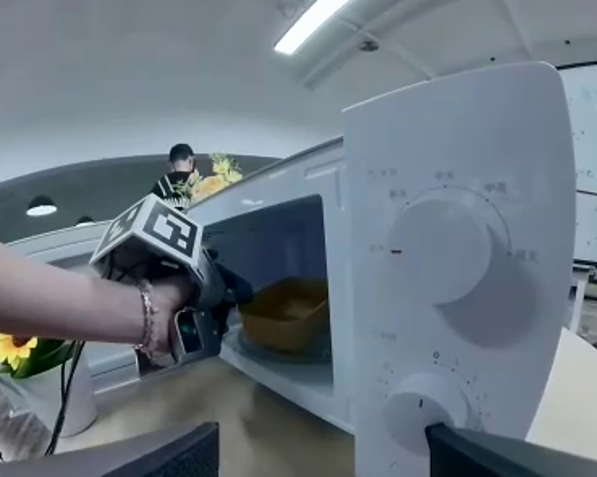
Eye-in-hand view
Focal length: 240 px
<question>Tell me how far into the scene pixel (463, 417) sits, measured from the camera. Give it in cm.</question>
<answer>The depth is 7.0 cm.</answer>
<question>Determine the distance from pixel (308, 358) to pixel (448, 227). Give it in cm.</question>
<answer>Estimated: 24.6 cm.</answer>
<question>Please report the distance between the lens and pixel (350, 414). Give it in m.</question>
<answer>Looks like 0.164 m.</answer>
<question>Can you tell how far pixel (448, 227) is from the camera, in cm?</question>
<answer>7.4 cm.</answer>
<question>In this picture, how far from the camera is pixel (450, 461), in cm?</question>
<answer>Pixel (450, 461) sits about 4.5 cm away.</answer>
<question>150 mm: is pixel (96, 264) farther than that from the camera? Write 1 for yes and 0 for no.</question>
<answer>1</answer>
